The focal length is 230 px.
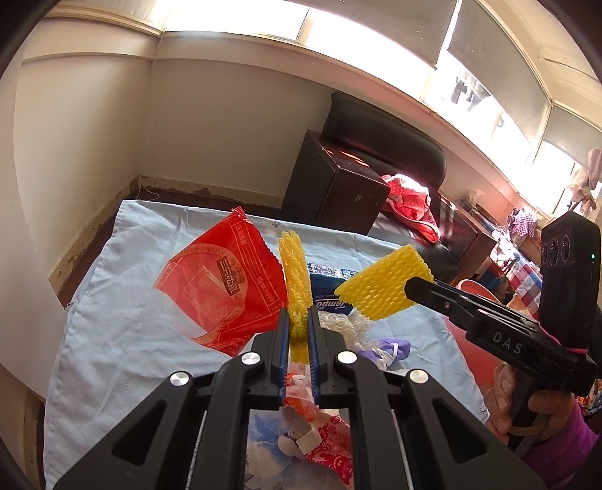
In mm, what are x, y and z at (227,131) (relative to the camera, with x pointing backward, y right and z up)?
(-1086, -385, 672)

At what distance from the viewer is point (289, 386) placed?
0.527 feet

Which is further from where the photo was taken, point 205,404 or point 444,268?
point 444,268

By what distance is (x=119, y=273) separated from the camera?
0.680 feet

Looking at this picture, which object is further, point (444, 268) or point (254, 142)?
point (254, 142)

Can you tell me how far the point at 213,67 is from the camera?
0.823 meters

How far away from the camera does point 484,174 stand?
54.65 inches

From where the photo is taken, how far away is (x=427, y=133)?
1.164 metres

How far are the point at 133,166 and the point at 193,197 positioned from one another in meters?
0.438

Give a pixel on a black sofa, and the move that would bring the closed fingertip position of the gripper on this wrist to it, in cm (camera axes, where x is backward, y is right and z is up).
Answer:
(379, 140), offset (-91.1, 41.8, 63.2)

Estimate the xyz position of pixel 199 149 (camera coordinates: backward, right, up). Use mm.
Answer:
(-1129, -559, 598)

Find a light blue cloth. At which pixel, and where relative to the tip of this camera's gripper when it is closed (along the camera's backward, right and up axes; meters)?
[124, 302], offset (-0.059, -0.182, -0.013)

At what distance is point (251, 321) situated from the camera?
0.455 ft

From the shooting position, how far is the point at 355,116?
97.3 centimetres

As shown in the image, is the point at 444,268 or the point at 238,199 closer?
the point at 444,268

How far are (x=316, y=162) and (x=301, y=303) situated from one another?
2.583 ft

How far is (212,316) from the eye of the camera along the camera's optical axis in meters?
0.140

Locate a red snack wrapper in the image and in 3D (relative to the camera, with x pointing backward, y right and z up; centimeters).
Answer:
(222, 287), at (-14.1, -4.9, -2.0)

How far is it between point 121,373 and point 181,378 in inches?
5.76

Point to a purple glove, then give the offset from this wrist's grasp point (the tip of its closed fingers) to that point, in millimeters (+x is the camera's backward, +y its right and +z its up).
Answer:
[391,347], offset (-103, 104, -68)

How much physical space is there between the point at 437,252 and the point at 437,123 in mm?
903
